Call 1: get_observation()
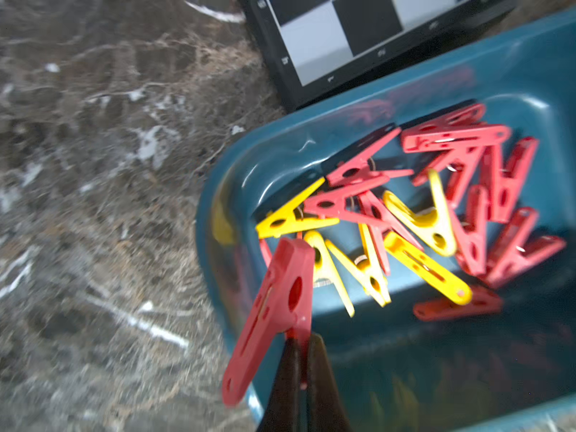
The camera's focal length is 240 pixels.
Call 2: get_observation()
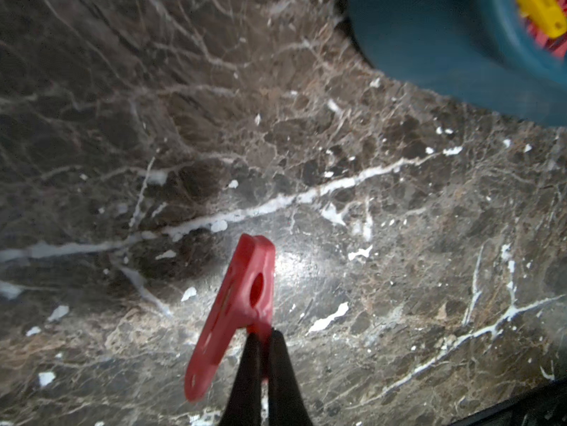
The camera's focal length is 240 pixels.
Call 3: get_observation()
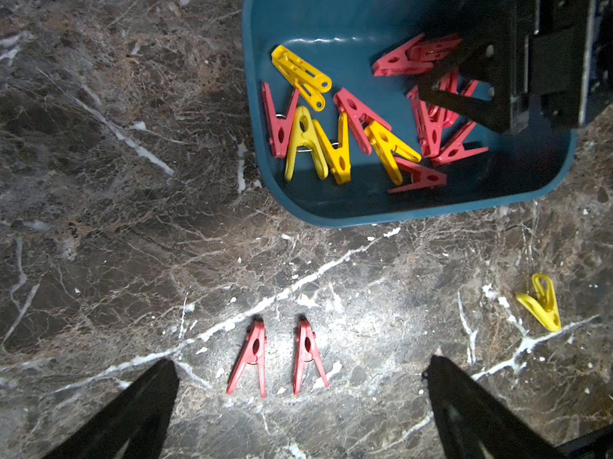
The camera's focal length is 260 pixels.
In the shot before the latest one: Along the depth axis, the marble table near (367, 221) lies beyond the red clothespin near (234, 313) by 7.9 centimetres.
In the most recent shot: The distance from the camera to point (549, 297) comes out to 27.2 centimetres.
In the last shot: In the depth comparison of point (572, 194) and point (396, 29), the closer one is point (396, 29).
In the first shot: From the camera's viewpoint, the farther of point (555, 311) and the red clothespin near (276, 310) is point (555, 311).
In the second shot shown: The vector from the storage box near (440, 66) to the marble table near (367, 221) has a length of 8.1 centimetres.
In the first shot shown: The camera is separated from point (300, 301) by 8.2 centimetres.
